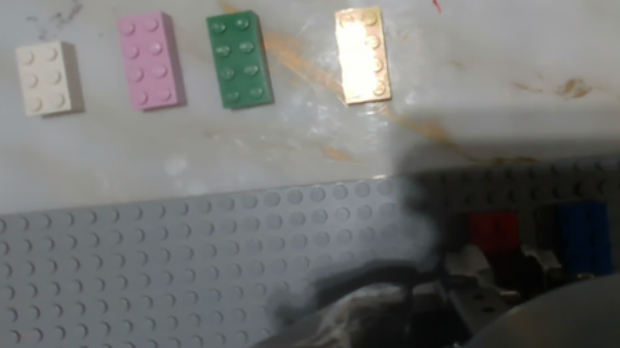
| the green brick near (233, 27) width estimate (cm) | 1.7 |
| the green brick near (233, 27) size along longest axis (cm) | 3.2 |
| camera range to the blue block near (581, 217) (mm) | 209 |
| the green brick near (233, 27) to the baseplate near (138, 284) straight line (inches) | 3.8 |
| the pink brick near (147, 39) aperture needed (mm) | 18 |
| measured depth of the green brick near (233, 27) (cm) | 20.9 |
